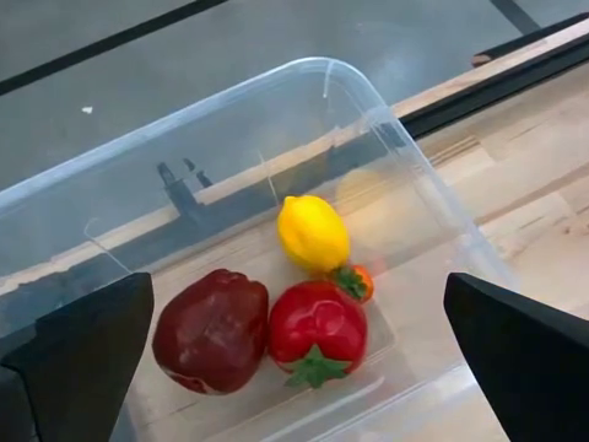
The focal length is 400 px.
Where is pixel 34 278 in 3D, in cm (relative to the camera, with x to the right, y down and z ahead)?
(-18.4, 4.0, 26.7)

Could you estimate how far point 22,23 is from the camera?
164.7 centimetres

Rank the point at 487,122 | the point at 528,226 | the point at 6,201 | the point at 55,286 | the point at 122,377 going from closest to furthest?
the point at 122,377 → the point at 6,201 → the point at 55,286 → the point at 528,226 → the point at 487,122

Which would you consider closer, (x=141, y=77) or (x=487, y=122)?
(x=487, y=122)

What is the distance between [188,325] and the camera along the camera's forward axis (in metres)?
0.257

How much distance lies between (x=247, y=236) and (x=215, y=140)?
4.70 inches

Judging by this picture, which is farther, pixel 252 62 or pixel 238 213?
pixel 252 62

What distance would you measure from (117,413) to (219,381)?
17.7 centimetres

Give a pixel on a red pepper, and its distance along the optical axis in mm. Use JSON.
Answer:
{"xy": [317, 328], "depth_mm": 258}

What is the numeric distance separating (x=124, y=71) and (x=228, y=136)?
1.522 meters

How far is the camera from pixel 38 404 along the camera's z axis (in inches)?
2.36

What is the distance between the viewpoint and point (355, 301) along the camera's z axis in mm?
281

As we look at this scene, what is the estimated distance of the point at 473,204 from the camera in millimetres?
353

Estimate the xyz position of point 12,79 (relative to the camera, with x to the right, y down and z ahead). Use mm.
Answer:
(-1151, -581, 1540)

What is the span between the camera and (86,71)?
5.033ft

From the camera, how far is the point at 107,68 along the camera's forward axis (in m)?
1.537

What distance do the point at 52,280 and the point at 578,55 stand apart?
1.671 feet

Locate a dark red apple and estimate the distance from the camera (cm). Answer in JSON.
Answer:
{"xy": [212, 328], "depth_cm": 25.6}

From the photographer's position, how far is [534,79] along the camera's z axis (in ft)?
1.279

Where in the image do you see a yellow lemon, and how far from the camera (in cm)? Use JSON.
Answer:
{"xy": [312, 231], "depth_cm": 30.0}
